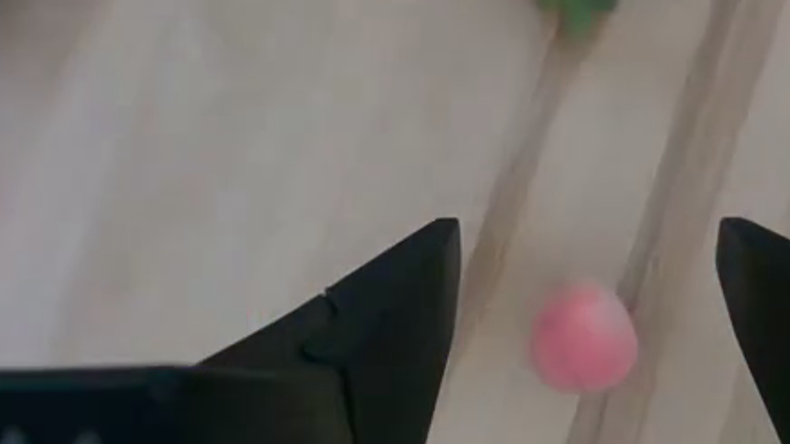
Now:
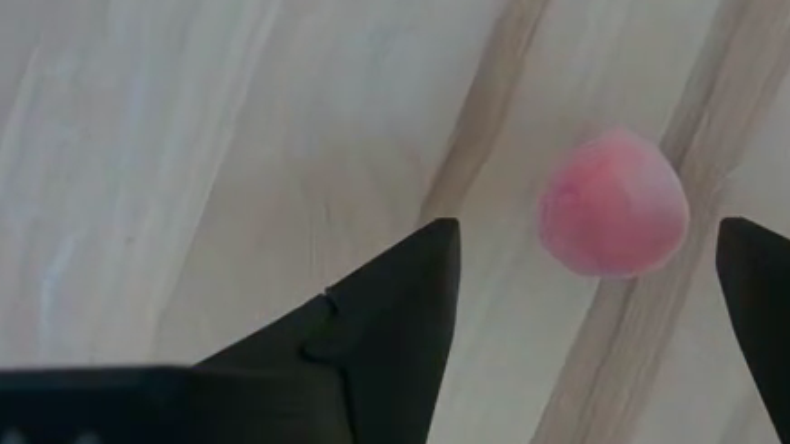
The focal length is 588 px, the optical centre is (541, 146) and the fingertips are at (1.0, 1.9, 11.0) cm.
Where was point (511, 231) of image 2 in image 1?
[510, 356]
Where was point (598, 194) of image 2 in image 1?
[569, 326]
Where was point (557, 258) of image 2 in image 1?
[544, 378]
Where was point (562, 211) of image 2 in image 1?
[545, 341]
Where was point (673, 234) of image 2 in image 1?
[628, 355]
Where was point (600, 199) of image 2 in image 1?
[570, 329]
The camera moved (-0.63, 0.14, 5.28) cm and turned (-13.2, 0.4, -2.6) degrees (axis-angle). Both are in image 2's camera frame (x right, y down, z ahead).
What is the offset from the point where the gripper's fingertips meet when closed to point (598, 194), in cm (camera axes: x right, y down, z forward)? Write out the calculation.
Same point in image 1: (569, 326)
Lens distortion: small
Without the rotation = (569, 326) rotated by (13.2, -0.4, 2.6) degrees = (559, 186)
Shift in x = 559 - 598 = -39 px
Pixels from centre = 559 - 541 = 18 px
Depth = (focal length * move right - pixels from centre * move ahead) / shift = (588 * (-0.63) - 18 * 5.28) / (-39) = (-370.44 - 95.04) / (-39) = -465.48 / (-39) = 11.9 cm
Right of the camera = (x - centre x) * depth / focal length = (598 - 541) * 11.9 / 588 = 1.2 cm
Down from the camera = (y - centre y) * depth / focal length = (194 - 146) * 11.9 / 588 = 1.0 cm
From the fingertips = (right, down, depth) - fingertips = (1.2, 1.0, 11.9) - (1.0, 1.9, 11.0) = (0.2, -0.9, 0.9) cm
Between the fingers? maybe
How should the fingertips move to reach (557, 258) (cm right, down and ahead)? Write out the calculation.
Same point in image 1: (544, 378)
Lens distortion: small
Without the rotation = (544, 378) rotated by (13.2, -0.4, 2.6) degrees = (533, 232)
Shift in y = 232 - 258 = -26 px
Pixels from centre = 232 - 146 = 86 px
Depth = (focal length * move down - pixels from centre * move ahead) / shift = (588 * 0.14 - 86 * 5.28) / (-26) = (82.32 - 454.08) / (-26) = -371.76 / (-26) = 14.3 cm
Right of the camera = (x - centre x) * depth / focal length = (557 - 541) * 14.3 / 588 = 0.4 cm
Down from the camera = (y - centre y) * depth / focal length = (258 - 146) * 14.3 / 588 = 2.7 cm
From the fingertips = (right, down, depth) - fingertips = (0.4, 2.7, 14.3) - (1.0, 1.9, 11.0) = (-0.6, 0.8, 3.3) cm
Between the fingers? no
